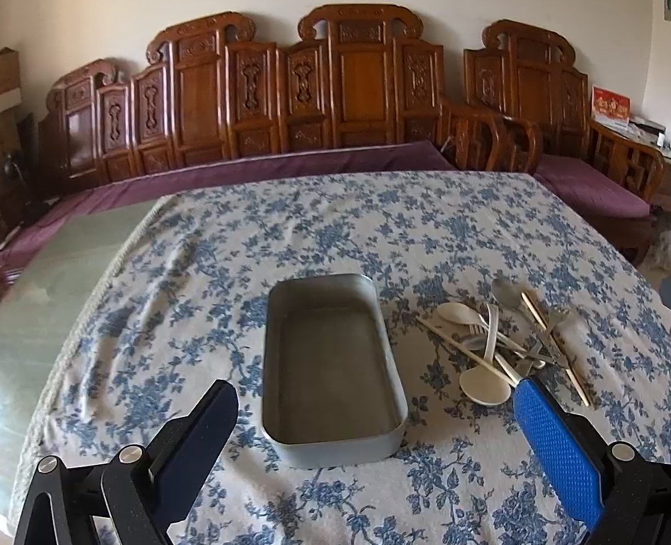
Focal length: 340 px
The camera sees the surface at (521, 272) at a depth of 476 mm.
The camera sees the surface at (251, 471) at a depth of 269 mm.
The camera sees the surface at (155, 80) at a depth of 1226 mm.
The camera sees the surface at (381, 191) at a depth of 722 mm.
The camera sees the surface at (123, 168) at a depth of 1370 mm.
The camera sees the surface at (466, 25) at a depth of 1161 mm.
